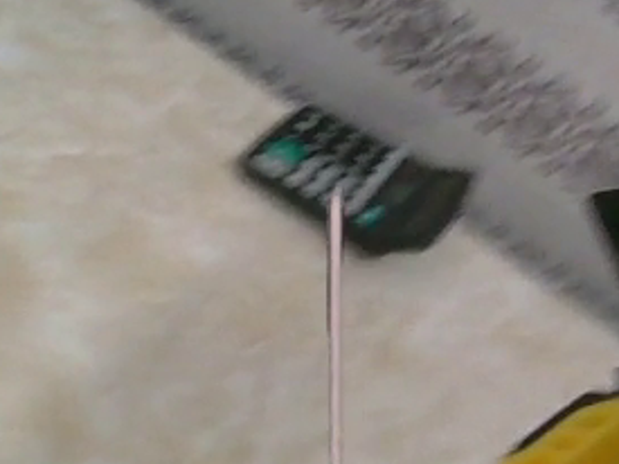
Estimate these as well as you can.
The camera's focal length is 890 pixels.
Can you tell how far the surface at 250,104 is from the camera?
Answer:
67.6cm.
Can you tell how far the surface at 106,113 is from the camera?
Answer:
60.0cm.
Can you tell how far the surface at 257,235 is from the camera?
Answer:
57.7cm.
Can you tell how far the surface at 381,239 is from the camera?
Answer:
58.7cm.
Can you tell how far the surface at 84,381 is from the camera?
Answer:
44.6cm.
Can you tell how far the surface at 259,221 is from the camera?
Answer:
58.6cm.
